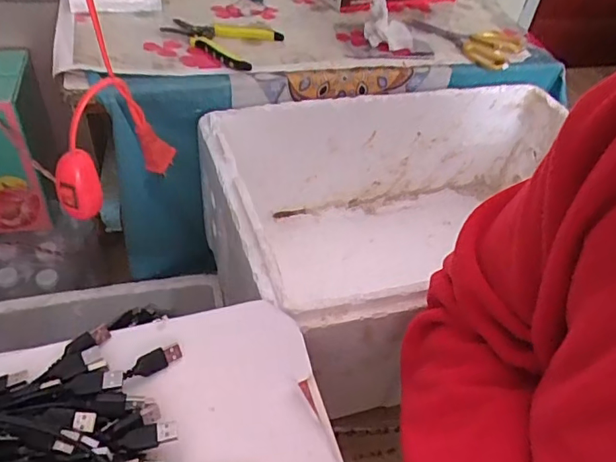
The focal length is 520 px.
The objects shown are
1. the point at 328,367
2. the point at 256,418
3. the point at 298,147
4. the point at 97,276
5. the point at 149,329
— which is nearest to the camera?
the point at 256,418

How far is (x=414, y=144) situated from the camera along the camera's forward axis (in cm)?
79.9

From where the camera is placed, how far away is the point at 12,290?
0.79 m

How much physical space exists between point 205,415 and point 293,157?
1.433 feet

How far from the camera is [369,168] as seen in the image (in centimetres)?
80.5

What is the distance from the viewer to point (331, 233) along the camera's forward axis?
0.82 meters

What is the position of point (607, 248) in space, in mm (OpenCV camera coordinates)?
(136, 8, 237)

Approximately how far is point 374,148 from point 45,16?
1.628ft

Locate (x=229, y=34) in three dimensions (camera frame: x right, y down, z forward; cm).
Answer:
(-11.3, -28.4, 75.5)

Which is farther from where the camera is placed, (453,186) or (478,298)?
(453,186)

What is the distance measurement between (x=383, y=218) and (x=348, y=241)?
0.274 ft

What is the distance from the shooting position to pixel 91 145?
0.94 m

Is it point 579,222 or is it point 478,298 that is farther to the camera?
point 478,298

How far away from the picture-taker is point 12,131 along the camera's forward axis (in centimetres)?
70.6

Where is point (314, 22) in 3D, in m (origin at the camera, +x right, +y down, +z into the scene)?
(0.011, -0.322, 0.804)

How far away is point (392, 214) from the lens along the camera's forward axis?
2.822ft

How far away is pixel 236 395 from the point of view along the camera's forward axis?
0.38m

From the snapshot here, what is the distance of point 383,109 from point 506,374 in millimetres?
464

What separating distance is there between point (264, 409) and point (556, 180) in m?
0.25

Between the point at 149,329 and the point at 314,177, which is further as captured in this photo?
the point at 314,177

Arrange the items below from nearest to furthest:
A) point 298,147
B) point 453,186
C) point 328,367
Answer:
point 328,367 < point 298,147 < point 453,186

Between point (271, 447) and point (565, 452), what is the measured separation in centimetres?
18.5

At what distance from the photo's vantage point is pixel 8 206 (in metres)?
0.80
